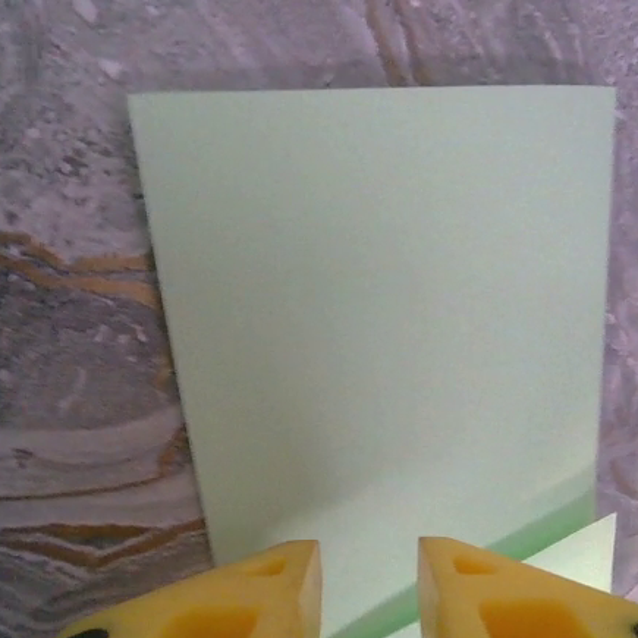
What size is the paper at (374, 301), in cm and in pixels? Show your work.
Real size ≈ 10.7 cm
Opposite edges: (370, 90), (381, 637)
Apparent size = √((381 − 370)² + (637 − 90)²) = 547 px
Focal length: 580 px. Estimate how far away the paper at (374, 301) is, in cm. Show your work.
Distance = focal length × real size / apparent size = 580 × 10.7 / 547 = 11.3 cm
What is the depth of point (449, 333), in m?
0.116
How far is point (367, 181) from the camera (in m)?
0.099
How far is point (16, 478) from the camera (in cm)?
7.6
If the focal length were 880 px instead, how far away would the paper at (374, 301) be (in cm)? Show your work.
Distance = focal length × real size / apparent size = 880 × 10.7 / 547 = 17.2 cm
